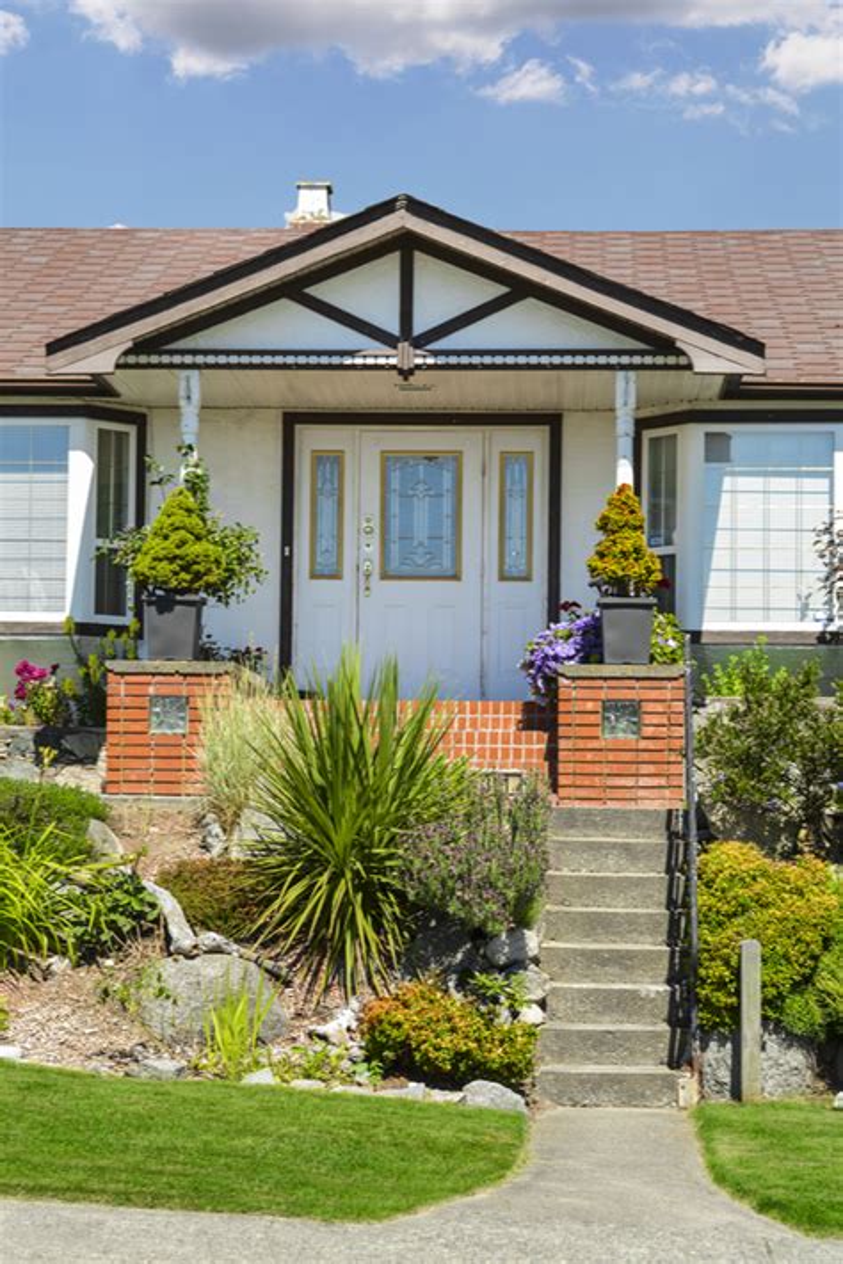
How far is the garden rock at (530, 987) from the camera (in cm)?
960.9
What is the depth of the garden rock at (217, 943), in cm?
944.5
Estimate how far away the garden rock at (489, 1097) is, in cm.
875.8
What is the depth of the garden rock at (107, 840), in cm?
1053.9
